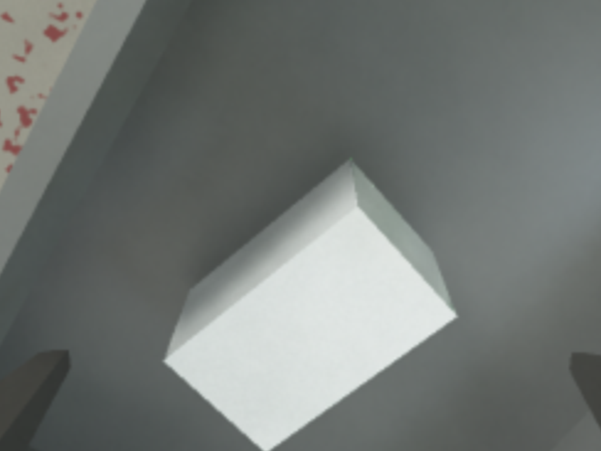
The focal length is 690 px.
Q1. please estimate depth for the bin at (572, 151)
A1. about 164 millimeters

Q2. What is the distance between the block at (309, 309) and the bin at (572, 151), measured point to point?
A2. about 75 millimeters

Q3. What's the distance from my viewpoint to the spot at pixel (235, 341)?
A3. about 149 millimeters

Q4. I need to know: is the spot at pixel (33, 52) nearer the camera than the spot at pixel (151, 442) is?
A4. yes

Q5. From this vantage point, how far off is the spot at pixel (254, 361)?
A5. about 150 millimeters

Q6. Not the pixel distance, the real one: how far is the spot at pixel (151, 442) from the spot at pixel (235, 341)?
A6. about 70 millimeters

